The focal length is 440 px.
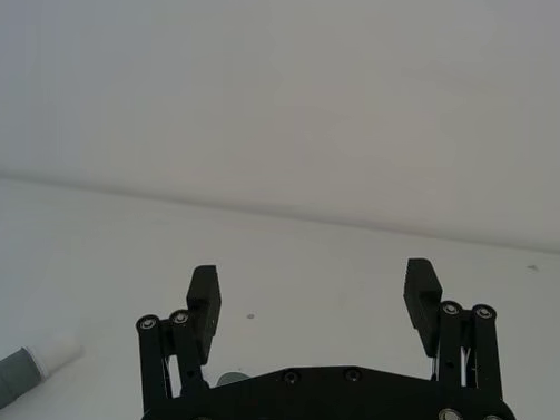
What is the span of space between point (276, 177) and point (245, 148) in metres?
0.044

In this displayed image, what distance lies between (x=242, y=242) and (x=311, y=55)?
0.184 m

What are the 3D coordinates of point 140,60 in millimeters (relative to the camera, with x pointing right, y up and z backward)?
(-134, 144, -430)

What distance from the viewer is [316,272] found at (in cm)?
38.7

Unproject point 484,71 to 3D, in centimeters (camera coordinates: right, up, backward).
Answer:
(17.2, 11.6, -36.1)

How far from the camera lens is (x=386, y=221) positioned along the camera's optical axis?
1.472 ft

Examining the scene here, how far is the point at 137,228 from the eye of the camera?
44.1 cm

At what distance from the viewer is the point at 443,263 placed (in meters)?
0.400

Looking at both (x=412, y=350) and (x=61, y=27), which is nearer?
(x=412, y=350)

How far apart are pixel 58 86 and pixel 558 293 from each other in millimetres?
521

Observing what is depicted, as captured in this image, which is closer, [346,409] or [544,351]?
[346,409]

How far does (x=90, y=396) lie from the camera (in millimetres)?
279

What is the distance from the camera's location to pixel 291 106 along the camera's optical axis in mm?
418

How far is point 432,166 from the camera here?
411mm

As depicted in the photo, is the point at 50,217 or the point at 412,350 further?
the point at 50,217

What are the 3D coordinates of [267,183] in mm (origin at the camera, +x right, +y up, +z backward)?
(-13, 28, -465)

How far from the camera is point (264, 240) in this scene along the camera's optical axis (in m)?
0.428

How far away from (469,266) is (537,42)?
0.645 ft

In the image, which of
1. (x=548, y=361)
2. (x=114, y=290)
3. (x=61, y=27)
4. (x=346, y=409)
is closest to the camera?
(x=346, y=409)

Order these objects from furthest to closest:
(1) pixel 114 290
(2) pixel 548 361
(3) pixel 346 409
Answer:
(1) pixel 114 290, (2) pixel 548 361, (3) pixel 346 409

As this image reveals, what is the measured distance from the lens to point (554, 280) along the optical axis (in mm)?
382

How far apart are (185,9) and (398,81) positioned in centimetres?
20.0

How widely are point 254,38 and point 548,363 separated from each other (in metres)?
0.352
